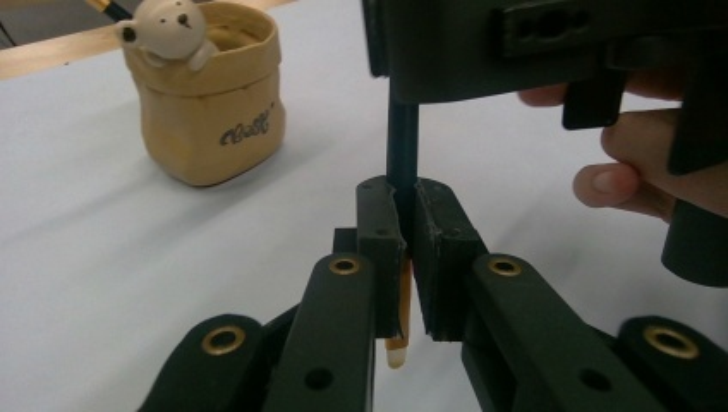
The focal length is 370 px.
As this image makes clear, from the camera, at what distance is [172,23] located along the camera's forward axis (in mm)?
150

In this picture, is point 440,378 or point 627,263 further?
point 627,263

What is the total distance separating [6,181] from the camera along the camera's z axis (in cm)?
20.9

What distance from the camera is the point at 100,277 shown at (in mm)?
175

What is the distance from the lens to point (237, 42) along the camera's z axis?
0.228 meters

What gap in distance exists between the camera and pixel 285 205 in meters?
0.218

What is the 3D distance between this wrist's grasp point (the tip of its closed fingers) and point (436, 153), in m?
0.164

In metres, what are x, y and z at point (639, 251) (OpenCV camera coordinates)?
(0.164, 0.027, 0.220)

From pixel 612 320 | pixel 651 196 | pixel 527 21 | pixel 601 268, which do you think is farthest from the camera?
pixel 601 268

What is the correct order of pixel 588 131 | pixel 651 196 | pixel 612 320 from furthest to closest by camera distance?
1. pixel 588 131
2. pixel 612 320
3. pixel 651 196

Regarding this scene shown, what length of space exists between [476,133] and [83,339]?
0.269m

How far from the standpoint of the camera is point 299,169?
240 mm

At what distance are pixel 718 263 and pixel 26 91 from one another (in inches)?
15.88

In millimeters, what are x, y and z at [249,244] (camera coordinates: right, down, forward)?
(-60, 20, 196)

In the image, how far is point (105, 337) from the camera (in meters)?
0.157

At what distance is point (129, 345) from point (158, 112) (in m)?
0.112

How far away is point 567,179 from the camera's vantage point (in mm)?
260

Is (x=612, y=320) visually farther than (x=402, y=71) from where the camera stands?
Yes

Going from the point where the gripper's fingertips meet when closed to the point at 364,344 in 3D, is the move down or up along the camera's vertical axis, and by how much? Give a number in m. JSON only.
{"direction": "down", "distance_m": 0.019}

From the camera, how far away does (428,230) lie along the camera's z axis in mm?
86

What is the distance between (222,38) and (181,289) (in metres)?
0.151

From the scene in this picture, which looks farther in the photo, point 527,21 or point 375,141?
point 375,141

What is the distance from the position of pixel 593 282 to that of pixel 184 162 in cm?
23.2

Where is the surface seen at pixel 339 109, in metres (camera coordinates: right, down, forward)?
(-0.019, -0.076, 0.291)

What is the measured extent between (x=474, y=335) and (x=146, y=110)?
0.648 ft

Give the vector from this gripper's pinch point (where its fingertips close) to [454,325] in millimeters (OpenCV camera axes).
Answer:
(11, 25, -27)

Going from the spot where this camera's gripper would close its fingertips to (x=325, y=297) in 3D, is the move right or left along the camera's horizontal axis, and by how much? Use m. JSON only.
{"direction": "left", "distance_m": 0.017}
